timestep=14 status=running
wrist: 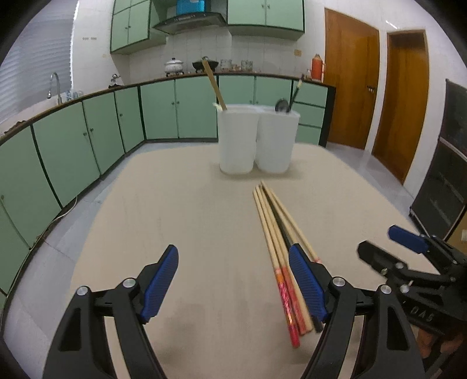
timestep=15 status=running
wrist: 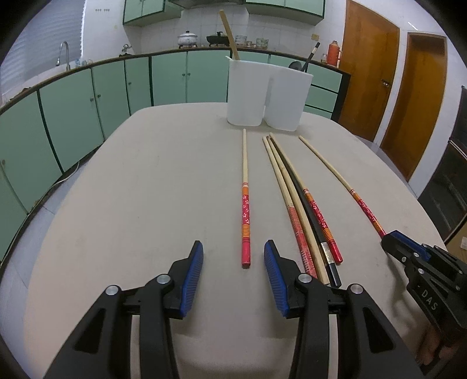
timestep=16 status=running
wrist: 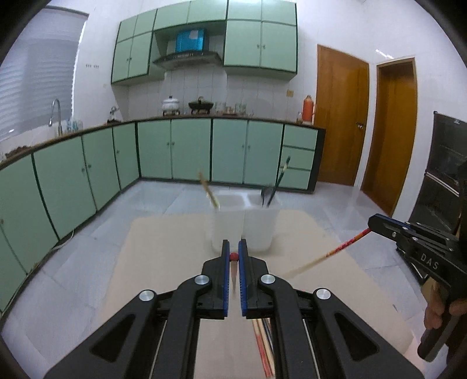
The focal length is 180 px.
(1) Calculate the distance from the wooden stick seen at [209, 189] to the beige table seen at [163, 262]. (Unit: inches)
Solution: 7.7 inches
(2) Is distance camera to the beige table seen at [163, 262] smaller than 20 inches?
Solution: yes
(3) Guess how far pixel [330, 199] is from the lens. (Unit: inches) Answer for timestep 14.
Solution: 11.3 inches
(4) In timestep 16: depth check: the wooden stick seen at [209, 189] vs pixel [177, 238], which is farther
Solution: pixel [177, 238]
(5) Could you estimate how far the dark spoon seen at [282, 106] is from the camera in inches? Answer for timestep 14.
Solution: 12.7 inches
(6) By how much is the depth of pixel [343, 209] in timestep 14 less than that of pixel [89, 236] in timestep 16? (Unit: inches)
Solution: 31.0 inches
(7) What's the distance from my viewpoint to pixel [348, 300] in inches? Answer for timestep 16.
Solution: 10.5 inches
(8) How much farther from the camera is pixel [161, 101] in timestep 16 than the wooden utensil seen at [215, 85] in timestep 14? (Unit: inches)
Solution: 74.4 inches
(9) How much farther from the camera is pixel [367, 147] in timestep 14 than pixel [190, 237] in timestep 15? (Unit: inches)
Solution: 77.8 inches
